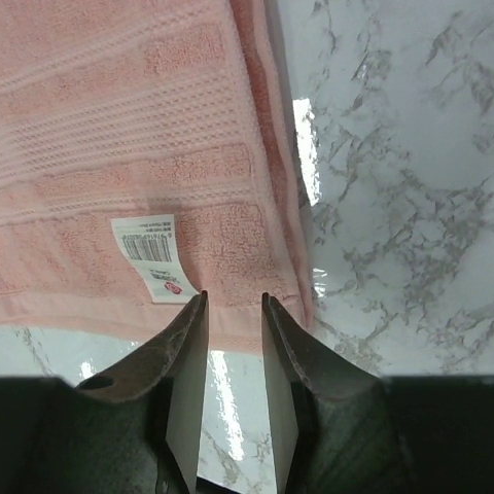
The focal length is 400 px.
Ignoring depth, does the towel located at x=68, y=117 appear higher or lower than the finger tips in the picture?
The towel located at x=68, y=117 is higher in the picture.
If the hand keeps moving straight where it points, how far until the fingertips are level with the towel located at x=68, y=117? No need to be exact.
9 cm ahead.
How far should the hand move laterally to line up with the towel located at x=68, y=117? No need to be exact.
That's 8 cm to the left.
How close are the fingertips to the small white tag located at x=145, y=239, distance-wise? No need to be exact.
The fingertips are 5 cm from the small white tag located at x=145, y=239.
